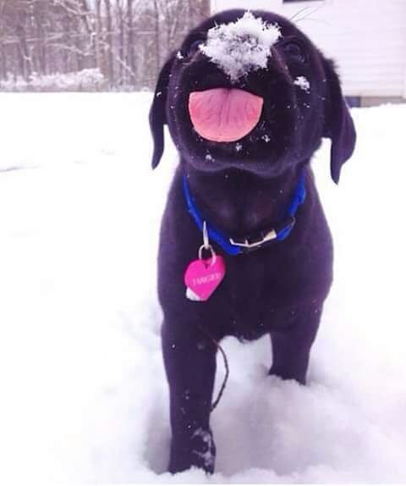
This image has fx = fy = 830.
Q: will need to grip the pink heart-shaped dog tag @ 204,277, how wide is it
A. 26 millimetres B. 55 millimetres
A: A
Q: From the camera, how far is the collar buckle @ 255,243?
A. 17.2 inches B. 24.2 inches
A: B
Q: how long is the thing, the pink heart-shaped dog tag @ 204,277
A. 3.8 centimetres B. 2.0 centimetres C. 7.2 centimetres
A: A
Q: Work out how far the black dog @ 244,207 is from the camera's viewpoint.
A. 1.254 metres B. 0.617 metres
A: B
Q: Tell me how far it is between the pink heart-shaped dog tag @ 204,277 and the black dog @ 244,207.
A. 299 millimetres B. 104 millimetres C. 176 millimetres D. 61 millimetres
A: D
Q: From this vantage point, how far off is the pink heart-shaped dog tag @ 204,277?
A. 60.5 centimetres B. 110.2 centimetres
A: A
